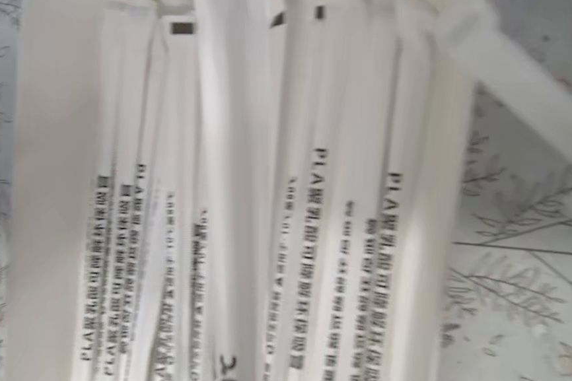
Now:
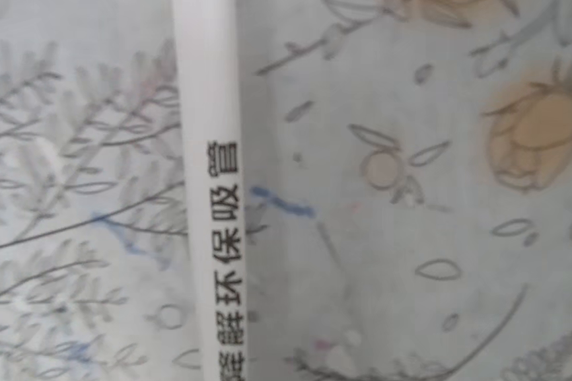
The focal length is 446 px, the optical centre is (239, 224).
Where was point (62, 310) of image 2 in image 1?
out of view
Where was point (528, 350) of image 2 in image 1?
out of view
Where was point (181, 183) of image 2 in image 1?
out of view
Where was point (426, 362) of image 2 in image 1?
out of view
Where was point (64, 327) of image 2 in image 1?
out of view
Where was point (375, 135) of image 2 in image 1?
out of view
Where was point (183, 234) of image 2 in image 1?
out of view
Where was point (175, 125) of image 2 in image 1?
out of view
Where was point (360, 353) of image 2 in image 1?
out of view
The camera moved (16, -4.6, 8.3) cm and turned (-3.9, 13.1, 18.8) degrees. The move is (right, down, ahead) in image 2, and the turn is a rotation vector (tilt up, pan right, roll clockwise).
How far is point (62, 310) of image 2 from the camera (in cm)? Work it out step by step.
Same point in image 1: out of view, so can't triangulate
Depth: about 10.4 cm
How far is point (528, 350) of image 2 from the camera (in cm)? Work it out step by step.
Same point in image 1: out of view, so can't triangulate
Depth: about 9.4 cm
